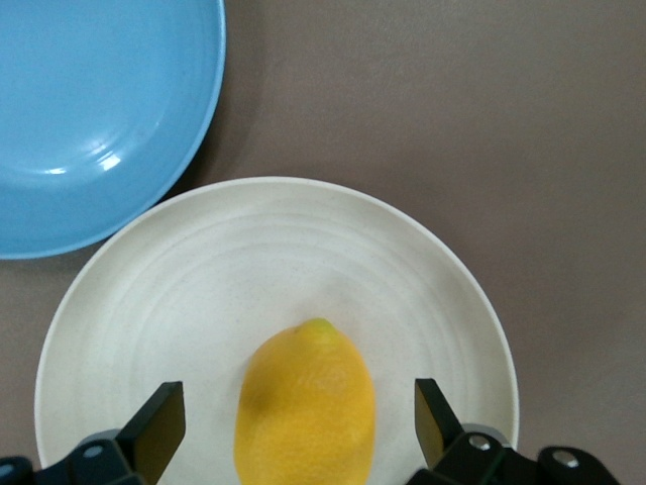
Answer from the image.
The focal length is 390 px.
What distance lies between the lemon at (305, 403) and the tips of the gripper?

17 millimeters

